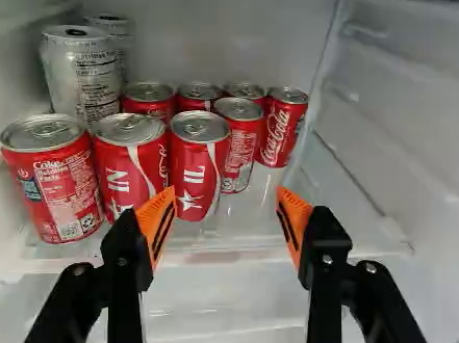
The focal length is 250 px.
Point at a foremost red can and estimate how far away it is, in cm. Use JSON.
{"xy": [46, 149], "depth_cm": 16.9}
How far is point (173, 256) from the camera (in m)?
0.228
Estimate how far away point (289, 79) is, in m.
0.423
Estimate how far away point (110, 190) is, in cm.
20.8
